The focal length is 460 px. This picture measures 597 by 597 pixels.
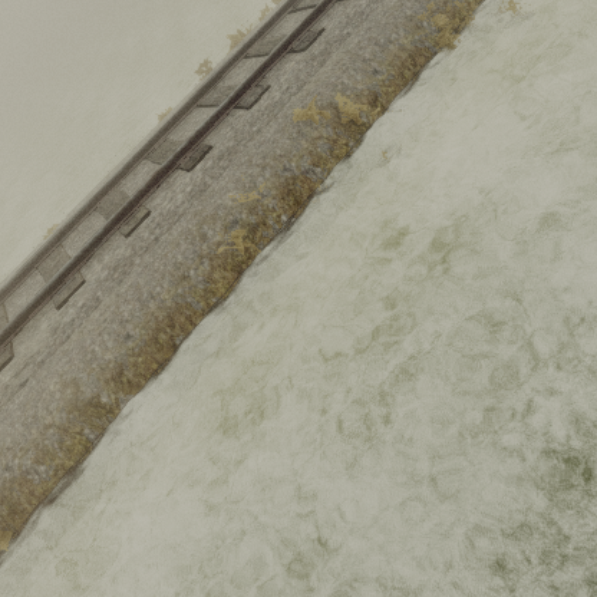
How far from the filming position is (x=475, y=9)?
6.67m

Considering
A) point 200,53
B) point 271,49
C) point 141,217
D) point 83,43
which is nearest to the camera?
point 141,217

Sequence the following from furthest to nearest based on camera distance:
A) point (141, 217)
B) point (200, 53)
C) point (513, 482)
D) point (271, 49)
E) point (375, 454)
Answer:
1. point (200, 53)
2. point (271, 49)
3. point (141, 217)
4. point (375, 454)
5. point (513, 482)

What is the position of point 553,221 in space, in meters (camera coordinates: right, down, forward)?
(2.51, -0.80, 4.74)

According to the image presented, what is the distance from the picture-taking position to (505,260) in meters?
4.77

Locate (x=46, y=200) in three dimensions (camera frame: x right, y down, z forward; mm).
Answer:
(-9036, -3542, 15383)

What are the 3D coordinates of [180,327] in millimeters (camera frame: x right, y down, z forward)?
(-1509, 340, 5741)

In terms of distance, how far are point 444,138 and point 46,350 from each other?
6.19 m

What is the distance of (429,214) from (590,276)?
186cm

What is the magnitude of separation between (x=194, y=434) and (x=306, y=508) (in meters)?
1.79

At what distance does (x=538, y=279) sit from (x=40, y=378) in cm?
591

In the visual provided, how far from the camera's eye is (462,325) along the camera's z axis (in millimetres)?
4627

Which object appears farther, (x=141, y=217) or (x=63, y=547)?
(x=141, y=217)

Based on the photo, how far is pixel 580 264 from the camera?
437 cm

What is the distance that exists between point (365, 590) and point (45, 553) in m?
3.87

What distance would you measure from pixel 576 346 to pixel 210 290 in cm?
386

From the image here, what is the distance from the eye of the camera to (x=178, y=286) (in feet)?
19.0

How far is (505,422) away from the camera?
398 centimetres

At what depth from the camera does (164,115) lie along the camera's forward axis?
10453 millimetres

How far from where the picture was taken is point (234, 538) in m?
4.61

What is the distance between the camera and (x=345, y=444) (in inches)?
180

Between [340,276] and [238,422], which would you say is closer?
[238,422]

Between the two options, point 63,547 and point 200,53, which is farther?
point 200,53
